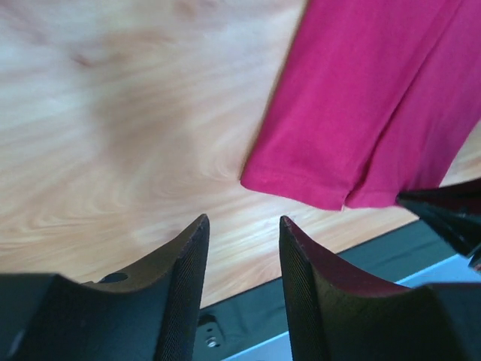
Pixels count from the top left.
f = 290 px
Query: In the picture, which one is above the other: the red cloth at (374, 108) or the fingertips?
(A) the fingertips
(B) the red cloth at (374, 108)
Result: B
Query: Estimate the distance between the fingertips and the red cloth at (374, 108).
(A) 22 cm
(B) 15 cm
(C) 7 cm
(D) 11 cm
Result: B
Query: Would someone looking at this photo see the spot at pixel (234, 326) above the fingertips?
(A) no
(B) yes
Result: A
